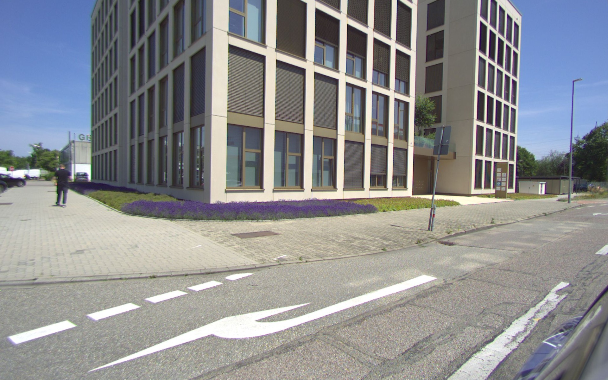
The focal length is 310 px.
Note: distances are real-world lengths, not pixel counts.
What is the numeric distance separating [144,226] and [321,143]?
471 inches

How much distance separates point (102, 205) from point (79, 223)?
5896 mm

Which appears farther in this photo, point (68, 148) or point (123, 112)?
point (68, 148)

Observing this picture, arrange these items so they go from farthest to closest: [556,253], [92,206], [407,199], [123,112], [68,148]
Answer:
[68,148] → [123,112] → [407,199] → [92,206] → [556,253]

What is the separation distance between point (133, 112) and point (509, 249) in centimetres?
2709

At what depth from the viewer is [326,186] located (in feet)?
62.7

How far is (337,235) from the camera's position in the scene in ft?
30.5

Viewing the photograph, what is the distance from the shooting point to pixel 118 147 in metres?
29.9

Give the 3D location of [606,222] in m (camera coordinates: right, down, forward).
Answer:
(13.28, 1.49, 13.63)

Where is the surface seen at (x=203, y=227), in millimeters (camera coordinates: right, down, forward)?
(-2901, 1207, 9487)

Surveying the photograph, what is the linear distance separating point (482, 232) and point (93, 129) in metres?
47.1

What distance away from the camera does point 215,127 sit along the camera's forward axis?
14191 mm

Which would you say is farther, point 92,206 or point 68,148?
point 68,148

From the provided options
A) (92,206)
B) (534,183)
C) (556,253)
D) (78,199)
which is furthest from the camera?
(534,183)

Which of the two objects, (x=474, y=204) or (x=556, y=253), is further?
(x=474, y=204)

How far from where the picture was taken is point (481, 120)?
110ft

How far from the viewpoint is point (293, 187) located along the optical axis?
17.5 m

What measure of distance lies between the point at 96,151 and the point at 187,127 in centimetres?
3128

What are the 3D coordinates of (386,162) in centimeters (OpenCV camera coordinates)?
(631, -168, 2287)

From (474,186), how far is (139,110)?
32.2 m

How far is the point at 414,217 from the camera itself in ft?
44.6

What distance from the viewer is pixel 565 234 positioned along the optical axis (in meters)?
10.0

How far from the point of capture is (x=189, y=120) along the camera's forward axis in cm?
1625
